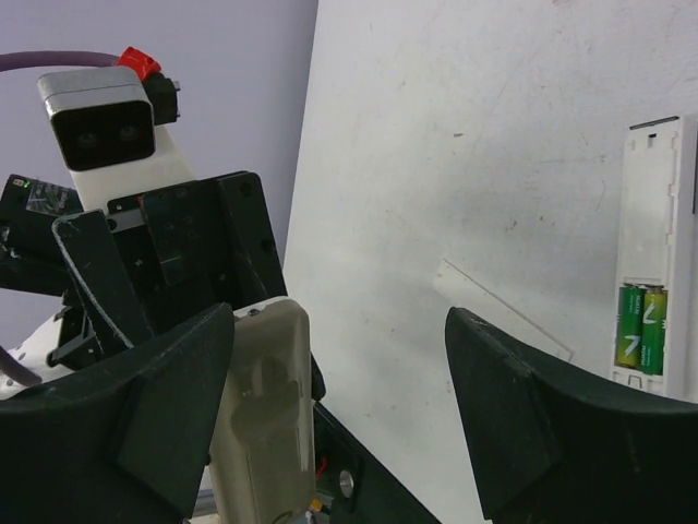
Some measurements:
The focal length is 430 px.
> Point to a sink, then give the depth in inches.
I can't tell, because I don't see any sink.
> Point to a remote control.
(651, 195)
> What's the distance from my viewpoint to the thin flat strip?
Close to 13.3 inches.
